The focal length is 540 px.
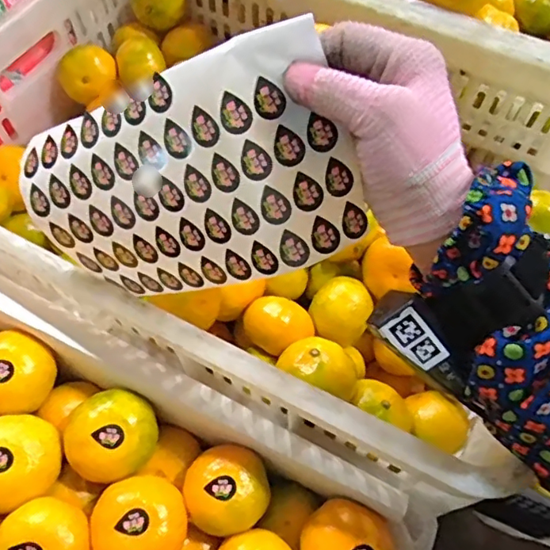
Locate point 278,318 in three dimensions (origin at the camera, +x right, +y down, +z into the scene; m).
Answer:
(0.003, 0.038, 0.475)

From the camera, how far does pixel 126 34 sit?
0.653 meters

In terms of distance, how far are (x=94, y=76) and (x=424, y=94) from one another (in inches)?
17.81

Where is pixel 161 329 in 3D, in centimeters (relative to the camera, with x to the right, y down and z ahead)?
(-8.0, 3.8, 38.3)

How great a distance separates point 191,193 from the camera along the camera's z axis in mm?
321

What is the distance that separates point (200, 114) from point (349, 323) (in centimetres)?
25.3

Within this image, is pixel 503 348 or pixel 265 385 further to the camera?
pixel 265 385

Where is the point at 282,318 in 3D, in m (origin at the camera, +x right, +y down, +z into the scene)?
(0.007, 0.038, 0.476)

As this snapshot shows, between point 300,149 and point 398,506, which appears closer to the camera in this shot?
point 300,149

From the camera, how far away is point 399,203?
0.275 meters

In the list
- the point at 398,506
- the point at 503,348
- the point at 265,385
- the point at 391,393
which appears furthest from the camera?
the point at 391,393

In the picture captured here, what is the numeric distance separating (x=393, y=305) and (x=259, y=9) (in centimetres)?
45.3

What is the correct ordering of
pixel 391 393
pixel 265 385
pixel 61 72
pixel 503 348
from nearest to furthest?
pixel 503 348 → pixel 265 385 → pixel 391 393 → pixel 61 72

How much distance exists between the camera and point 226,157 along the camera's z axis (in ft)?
0.997

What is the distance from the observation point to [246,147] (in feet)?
0.986

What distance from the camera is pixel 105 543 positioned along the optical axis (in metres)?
0.382

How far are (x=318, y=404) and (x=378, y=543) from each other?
129 mm

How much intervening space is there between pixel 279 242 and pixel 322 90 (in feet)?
0.294

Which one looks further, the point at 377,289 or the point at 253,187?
the point at 377,289

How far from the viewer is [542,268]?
0.956ft

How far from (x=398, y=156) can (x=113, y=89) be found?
46.4 cm

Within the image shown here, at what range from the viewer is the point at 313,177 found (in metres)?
0.306

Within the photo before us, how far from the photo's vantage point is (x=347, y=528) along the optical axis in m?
0.402
